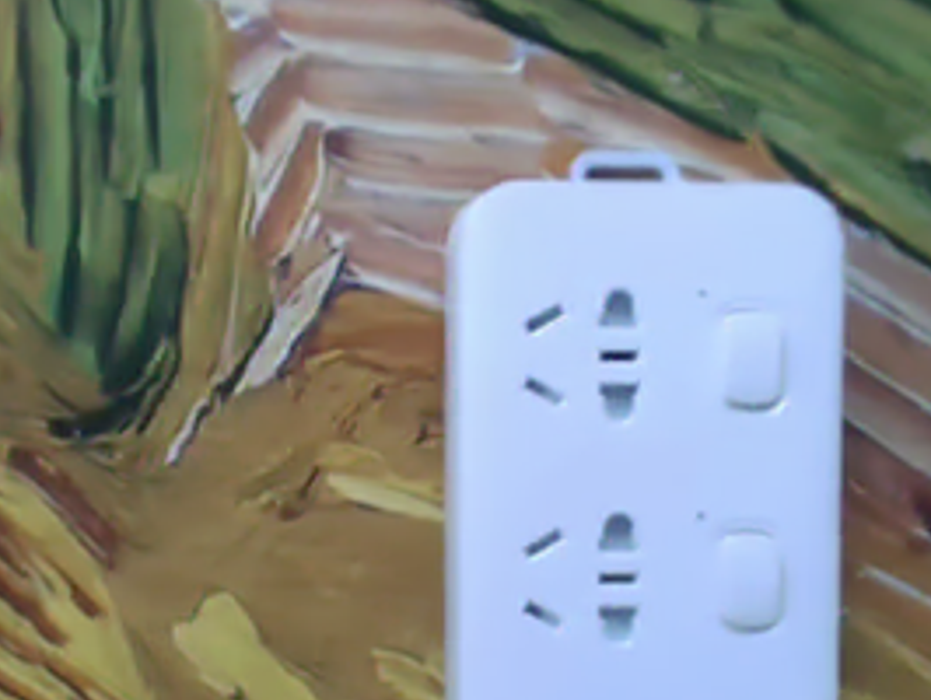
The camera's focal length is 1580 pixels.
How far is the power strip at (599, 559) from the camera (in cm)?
29.7
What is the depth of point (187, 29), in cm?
30.4
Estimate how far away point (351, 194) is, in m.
0.310
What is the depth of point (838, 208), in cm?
32.1
